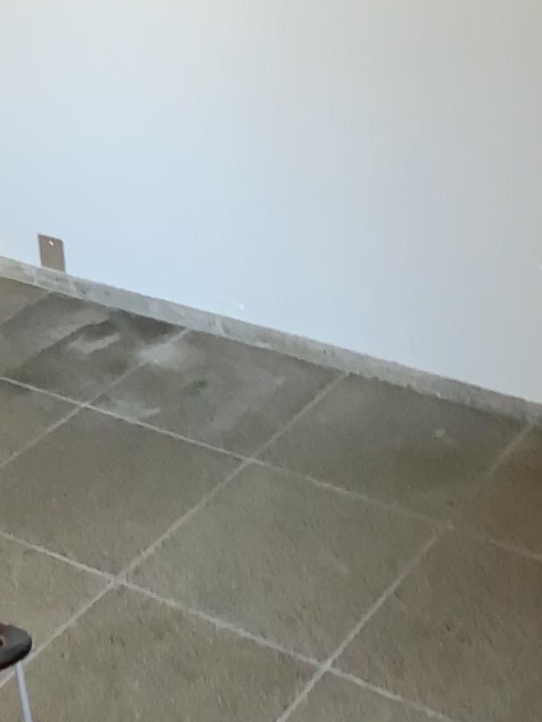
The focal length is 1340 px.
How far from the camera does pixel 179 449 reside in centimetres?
434

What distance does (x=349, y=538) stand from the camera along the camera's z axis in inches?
154

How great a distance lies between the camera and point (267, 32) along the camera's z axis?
4304 mm

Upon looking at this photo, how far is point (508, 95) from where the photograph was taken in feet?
12.9

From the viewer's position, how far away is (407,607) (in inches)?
143

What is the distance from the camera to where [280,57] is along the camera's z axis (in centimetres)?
432

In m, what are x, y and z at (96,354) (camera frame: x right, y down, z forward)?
(-0.63, -0.02, 4.89)

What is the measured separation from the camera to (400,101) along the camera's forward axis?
415 cm

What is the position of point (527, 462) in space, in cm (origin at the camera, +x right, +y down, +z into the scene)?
(80, 32, 419)

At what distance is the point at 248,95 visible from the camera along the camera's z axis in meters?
4.46

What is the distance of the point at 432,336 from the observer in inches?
177
